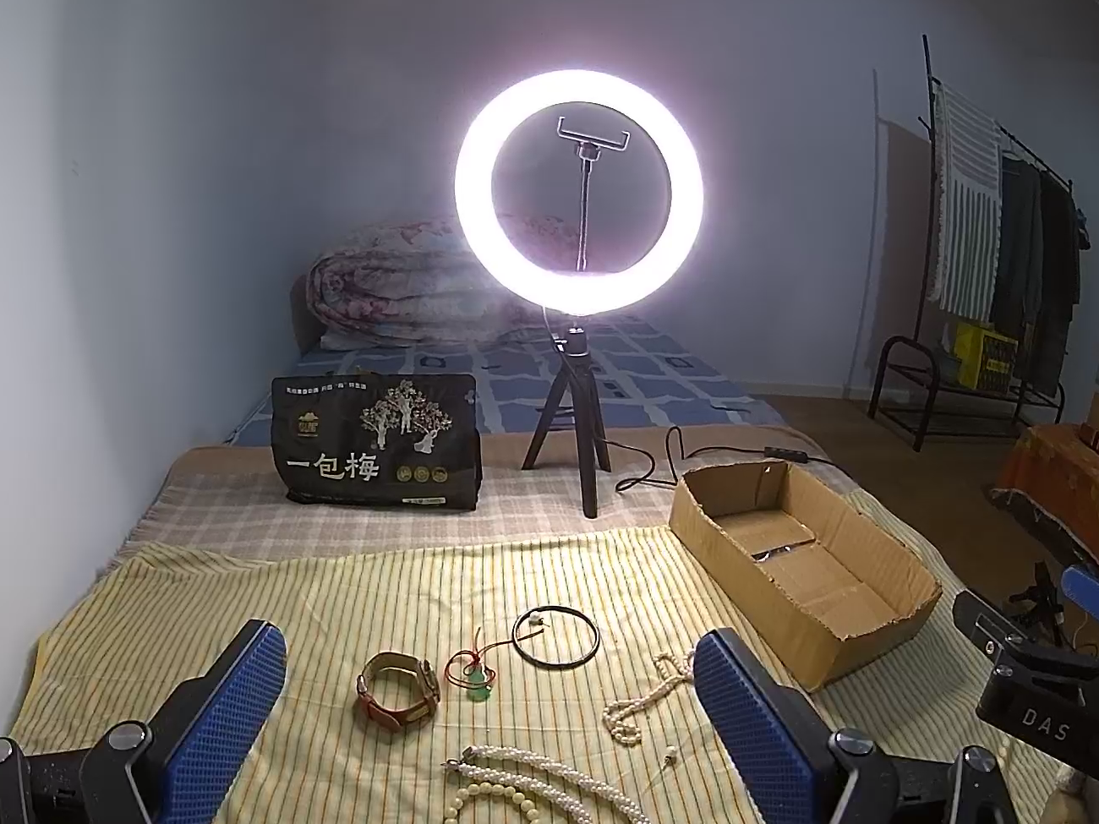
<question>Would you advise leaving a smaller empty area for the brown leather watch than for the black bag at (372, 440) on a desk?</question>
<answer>yes</answer>
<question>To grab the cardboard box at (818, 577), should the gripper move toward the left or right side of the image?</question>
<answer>right</answer>
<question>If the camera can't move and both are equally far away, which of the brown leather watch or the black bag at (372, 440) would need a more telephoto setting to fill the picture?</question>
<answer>the brown leather watch</answer>
